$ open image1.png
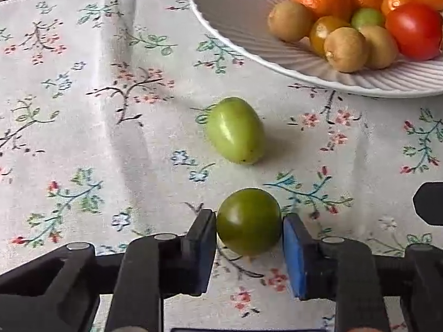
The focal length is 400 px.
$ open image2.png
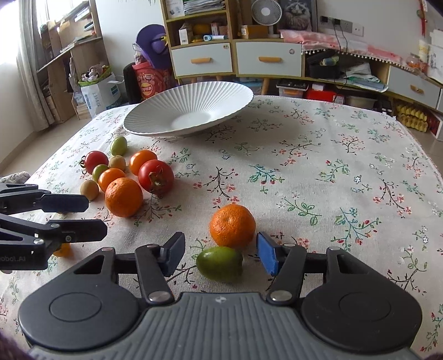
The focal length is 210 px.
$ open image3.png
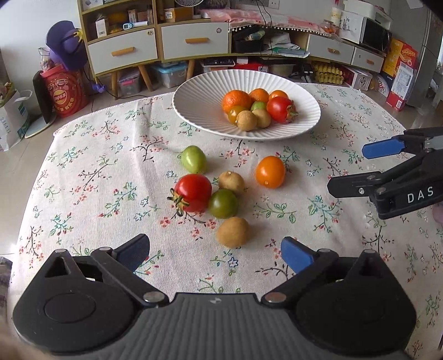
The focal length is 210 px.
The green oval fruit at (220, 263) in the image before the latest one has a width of 33 mm.
